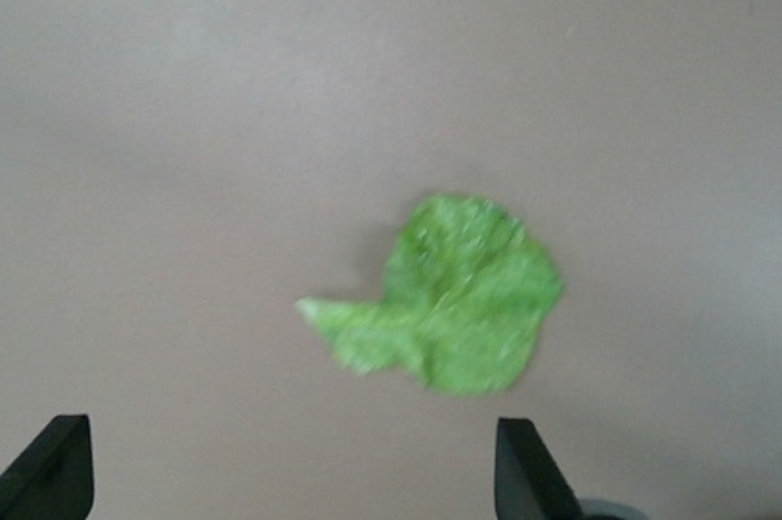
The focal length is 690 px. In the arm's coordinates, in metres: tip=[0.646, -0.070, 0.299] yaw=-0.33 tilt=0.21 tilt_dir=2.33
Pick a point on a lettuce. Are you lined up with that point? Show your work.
Lettuce: at (450, 298)
Going straight down, the gripper lands at: (405, 293)
Offset right in the picture ≈ 0.029 m
Offset up in the picture ≈ -0.003 m
Picture right, in the arm's axes = (cos(yaw), sin(yaw)) = (cos(-0.33), sin(-0.33)) = (0.946, -0.324)
Picture up, in the arm's axes = (-sin(yaw), cos(yaw)) = (0.324, 0.946)
Move = offset right * picture right + offset up * picture up = 0.029 * (0.946, -0.324) + (-0.003) * (0.324, 0.946) = (0.026, -0.012) m
New position = tip + move = (0.646, -0.070) + (0.026, -0.012) = (0.672, -0.082) m
Distance to move = sqrt(0.026^2 + (-0.012)^2) = 0.029 m
Lined up (within 0.02 m)? 0.029 >= 0.02, so no
